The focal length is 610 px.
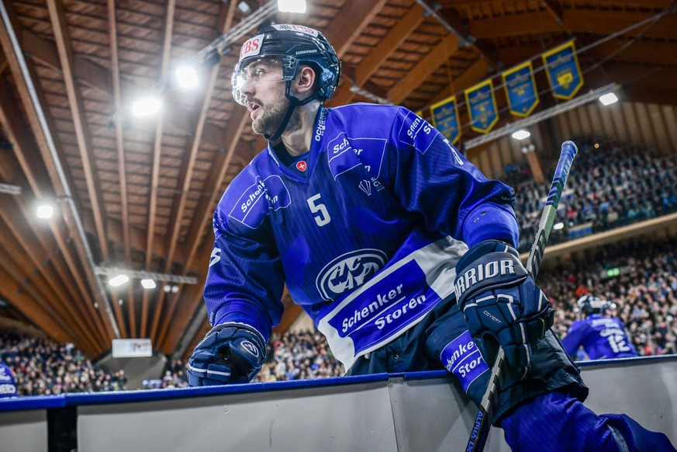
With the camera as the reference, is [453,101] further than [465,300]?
Yes

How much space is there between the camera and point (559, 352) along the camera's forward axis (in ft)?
4.88

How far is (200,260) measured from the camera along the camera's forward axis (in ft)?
63.1

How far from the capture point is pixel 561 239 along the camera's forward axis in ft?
58.3

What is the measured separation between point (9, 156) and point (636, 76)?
16219mm

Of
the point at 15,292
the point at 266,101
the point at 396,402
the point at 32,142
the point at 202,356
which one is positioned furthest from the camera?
the point at 15,292

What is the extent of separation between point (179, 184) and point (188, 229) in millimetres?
3424

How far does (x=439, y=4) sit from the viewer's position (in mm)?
13281

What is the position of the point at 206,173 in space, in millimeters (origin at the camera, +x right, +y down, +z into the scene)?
(-3417, -1357, 15875)

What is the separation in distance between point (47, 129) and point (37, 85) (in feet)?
3.62

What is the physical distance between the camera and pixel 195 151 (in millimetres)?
13664

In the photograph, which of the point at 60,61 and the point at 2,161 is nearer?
the point at 60,61

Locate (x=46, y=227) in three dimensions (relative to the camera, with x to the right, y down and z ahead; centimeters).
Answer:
(-822, 3, 1727)

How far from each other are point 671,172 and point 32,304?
2077cm

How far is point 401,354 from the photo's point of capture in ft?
5.84

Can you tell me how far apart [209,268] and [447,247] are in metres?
0.80

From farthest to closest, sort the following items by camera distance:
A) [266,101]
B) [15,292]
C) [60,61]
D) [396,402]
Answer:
[15,292]
[60,61]
[266,101]
[396,402]

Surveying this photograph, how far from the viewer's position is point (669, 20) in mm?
12641

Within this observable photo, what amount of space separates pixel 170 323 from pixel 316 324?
23217 mm

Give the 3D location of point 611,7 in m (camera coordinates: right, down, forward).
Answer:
(6.00, -4.80, 13.45)

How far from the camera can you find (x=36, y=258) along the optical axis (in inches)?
699

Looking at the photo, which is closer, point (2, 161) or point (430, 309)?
point (430, 309)

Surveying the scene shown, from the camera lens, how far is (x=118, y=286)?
21.4 m
